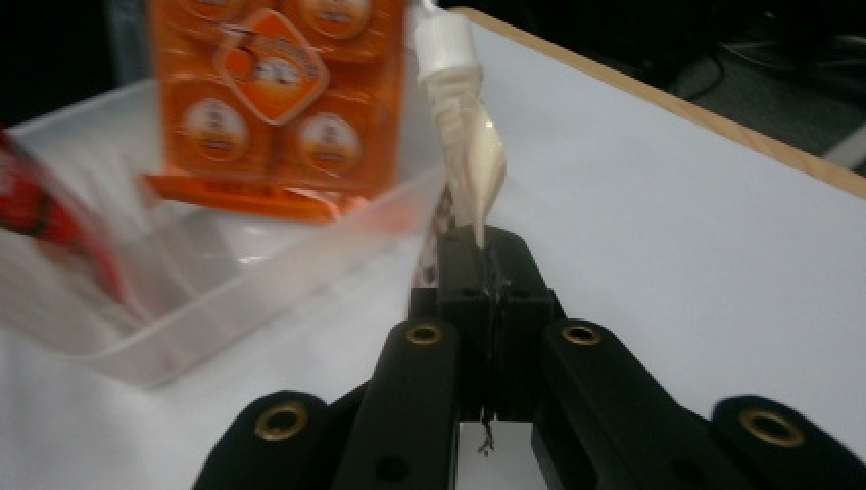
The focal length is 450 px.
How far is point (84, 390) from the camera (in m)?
0.237
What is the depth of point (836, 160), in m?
1.152
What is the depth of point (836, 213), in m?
0.277
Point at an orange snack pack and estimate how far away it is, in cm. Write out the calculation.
Position in the image: (280, 68)
Edge pixels: (161, 106), (400, 112)
Span in pixels = √((400 − 161)² + (112 − 106)²) = 239 px
True span ≈ 14.3 cm
Distance = focal length × true span / span in pixels = 450 × 14.3 / 239 = 26.9 cm
